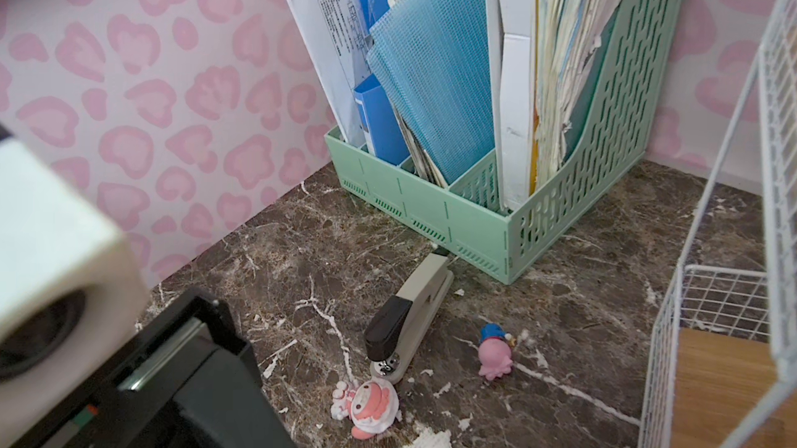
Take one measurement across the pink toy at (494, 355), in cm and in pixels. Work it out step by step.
True span ≈ 5.0 cm
Opposite edges: (493, 323), (496, 378)
Span in pixels = √((496 − 493)² + (378 − 323)²) = 55 px
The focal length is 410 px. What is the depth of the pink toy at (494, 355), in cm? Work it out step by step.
Distance = focal length × true span / span in pixels = 410 × 5.0 / 55 = 37.3 cm
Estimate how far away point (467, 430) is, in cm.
37.9
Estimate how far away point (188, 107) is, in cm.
61.3
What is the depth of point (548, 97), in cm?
36.7
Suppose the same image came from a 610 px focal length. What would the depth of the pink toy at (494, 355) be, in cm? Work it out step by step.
Distance = focal length × true span / span in pixels = 610 × 5.0 / 55 = 55.5 cm
